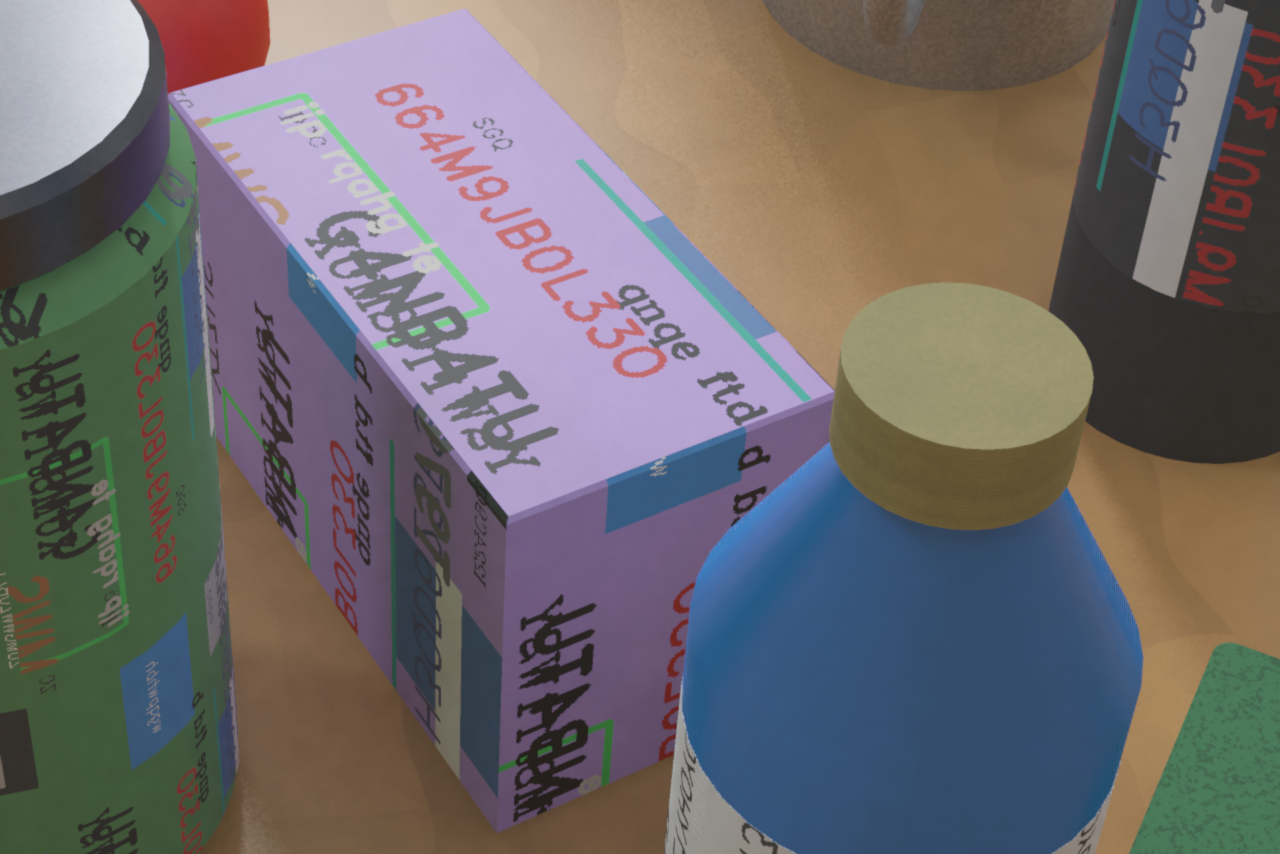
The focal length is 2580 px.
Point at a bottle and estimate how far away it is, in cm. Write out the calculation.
Location: (915, 611)
Edges: (702, 568), (1110, 568)
Size in the image = 1110 − 702 = 408 px
Physical size ≈ 5.3 cm
Depth = focal length × physical size ÷ size in the image = 2580 × 5.3 ÷ 408 = 33.5 cm
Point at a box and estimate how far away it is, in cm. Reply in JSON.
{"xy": [483, 394], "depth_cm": 41.1}
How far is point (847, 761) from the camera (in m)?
0.315
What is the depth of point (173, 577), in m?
0.384
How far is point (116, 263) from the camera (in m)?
0.342
